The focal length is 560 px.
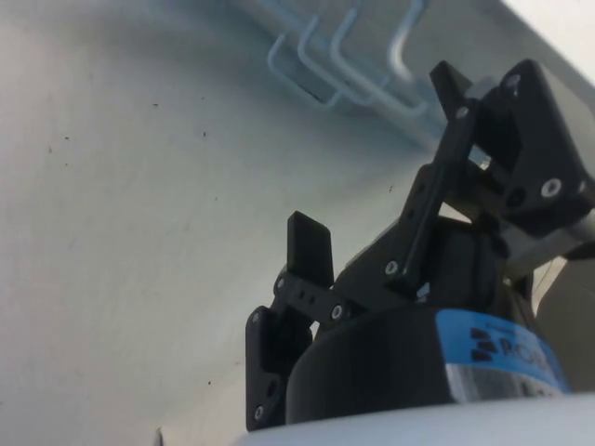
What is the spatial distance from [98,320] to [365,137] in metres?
0.302

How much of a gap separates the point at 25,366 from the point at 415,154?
0.416 meters

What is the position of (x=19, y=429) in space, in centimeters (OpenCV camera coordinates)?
(-26.5, 18.7, 54.0)

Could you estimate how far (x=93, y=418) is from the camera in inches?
21.84

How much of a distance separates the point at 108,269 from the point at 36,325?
0.081 meters

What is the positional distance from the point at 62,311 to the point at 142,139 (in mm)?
174

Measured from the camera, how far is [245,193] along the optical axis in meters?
0.525

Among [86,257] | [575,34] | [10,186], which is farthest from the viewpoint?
[86,257]

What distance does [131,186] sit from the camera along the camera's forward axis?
49.9cm

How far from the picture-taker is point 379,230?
0.568 meters

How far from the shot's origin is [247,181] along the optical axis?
0.522 meters

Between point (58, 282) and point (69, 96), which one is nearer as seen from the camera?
point (69, 96)

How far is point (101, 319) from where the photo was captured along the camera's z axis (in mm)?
527

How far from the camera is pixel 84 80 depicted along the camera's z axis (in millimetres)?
466

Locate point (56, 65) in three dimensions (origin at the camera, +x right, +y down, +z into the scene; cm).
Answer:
(-19.6, -13.5, 45.8)

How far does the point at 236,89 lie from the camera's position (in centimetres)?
49.6

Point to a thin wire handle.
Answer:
(398, 48)

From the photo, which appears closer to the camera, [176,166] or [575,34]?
[575,34]
